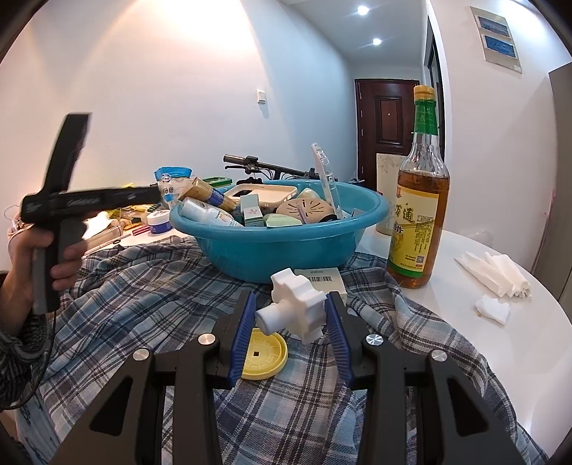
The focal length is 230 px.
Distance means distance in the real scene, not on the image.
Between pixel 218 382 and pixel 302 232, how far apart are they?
0.526 ft

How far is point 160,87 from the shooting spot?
29.45 inches

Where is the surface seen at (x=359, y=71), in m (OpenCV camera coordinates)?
(1.309, -2.890, 3.116)

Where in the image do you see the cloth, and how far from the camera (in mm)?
(142, 309), 235 mm

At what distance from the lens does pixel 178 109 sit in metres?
0.873

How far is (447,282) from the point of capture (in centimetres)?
27.2

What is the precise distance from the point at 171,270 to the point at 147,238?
22.8 cm

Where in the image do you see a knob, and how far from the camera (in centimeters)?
[296,306], 11.3 centimeters

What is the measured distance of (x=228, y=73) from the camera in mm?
1066

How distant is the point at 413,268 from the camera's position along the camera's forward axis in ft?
0.846

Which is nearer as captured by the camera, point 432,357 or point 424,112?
point 432,357

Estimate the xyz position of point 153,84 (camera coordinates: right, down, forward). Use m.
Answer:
(-0.587, -0.665, 0.717)

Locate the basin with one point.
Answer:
(277, 247)

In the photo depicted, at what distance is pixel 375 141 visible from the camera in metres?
3.583

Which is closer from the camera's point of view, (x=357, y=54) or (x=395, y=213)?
(x=395, y=213)

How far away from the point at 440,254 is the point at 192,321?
421 mm

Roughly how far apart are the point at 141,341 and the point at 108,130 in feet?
2.815

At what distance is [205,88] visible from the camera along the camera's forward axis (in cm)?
97.0

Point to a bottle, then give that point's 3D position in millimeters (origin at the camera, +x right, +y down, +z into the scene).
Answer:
[420, 214], at (160, -22, 234)

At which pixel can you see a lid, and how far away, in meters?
(264, 355), 0.185 meters

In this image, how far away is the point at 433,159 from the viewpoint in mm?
219

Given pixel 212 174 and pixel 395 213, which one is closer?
pixel 395 213
